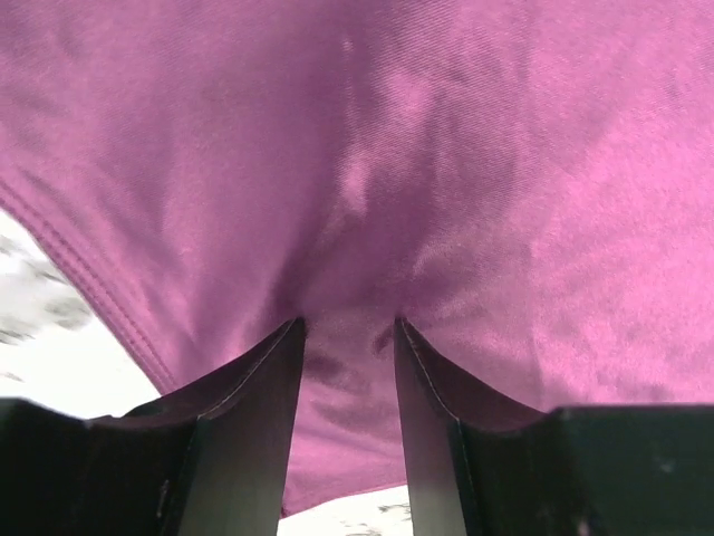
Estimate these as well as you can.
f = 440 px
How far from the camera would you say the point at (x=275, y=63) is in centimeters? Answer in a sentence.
Along the camera's viewing axis, the point at (x=275, y=63) is 10.6 cm out.
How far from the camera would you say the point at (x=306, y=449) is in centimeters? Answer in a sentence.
Along the camera's viewing axis, the point at (x=306, y=449) is 19.3 cm out.
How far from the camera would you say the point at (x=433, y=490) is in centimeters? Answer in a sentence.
Along the camera's viewing axis, the point at (x=433, y=490) is 6.3 cm out.
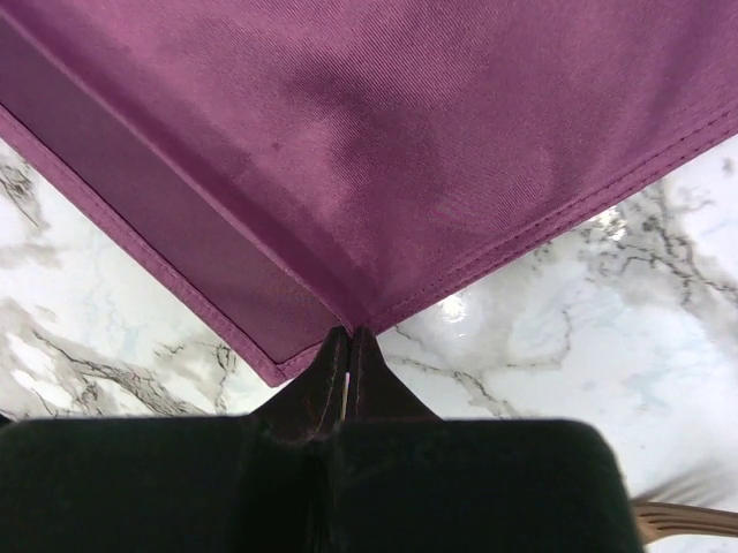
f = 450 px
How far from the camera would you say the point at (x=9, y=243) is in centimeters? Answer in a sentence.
Along the camera's viewing axis, the point at (x=9, y=243) is 16.0 cm out.
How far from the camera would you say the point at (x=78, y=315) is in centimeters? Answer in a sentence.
Along the camera's viewing axis, the point at (x=78, y=315) is 17.3 cm out.
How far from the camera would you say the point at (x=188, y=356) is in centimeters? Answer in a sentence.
Along the camera's viewing axis, the point at (x=188, y=356) is 17.6 cm out.
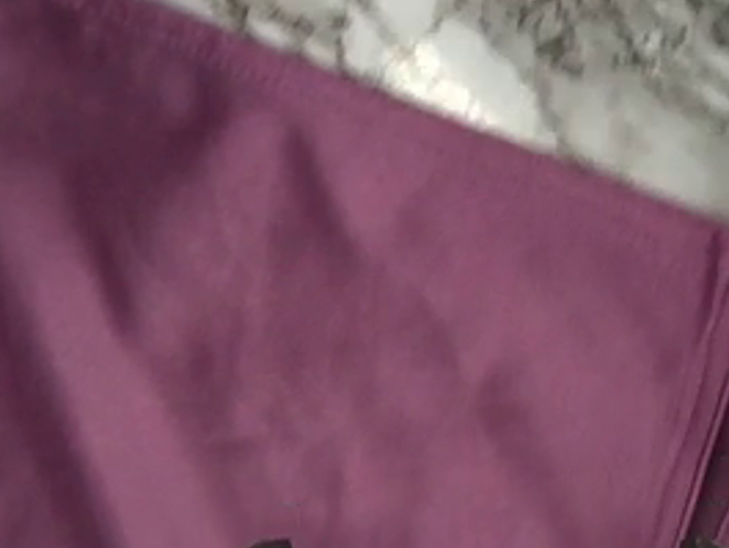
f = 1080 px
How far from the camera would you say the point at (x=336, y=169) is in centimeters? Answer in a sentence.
Along the camera's viewing axis, the point at (x=336, y=169) is 22.8 cm out.
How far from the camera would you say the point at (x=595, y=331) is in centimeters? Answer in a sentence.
Along the camera's viewing axis, the point at (x=595, y=331) is 19.8 cm out.
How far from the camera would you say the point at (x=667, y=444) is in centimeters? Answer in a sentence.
Along the camera's viewing axis, the point at (x=667, y=444) is 19.1 cm out.
